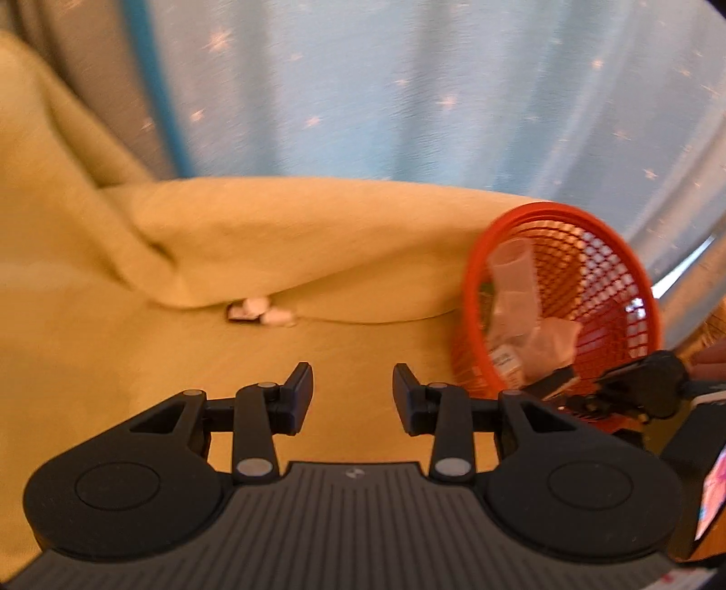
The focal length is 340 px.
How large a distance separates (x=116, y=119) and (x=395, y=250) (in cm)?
32.8

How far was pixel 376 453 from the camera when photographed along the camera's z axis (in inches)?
12.45

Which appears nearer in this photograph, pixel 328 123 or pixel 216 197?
pixel 216 197

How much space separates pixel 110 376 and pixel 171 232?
0.16m

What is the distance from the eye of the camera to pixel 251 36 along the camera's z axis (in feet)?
0.76

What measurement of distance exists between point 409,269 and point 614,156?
1.339ft

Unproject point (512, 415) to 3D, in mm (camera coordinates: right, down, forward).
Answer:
(41, 31, 79)

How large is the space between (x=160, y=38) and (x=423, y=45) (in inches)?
10.00

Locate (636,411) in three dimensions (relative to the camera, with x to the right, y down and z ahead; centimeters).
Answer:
(19.7, 8.0, 16.7)

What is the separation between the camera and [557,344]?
0.964ft

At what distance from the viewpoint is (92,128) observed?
22.6 centimetres

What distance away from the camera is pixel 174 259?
327mm

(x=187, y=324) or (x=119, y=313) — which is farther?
(x=187, y=324)

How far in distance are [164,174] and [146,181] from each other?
0.135ft

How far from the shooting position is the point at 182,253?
0.32m

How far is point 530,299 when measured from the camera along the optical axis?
0.901 feet

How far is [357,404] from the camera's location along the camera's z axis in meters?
0.35

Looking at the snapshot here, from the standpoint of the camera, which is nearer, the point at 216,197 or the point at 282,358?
the point at 216,197

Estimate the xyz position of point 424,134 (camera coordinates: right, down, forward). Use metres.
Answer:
(0.078, -0.185, 0.348)

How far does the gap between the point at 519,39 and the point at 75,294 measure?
0.49 meters

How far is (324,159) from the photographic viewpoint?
0.37 metres
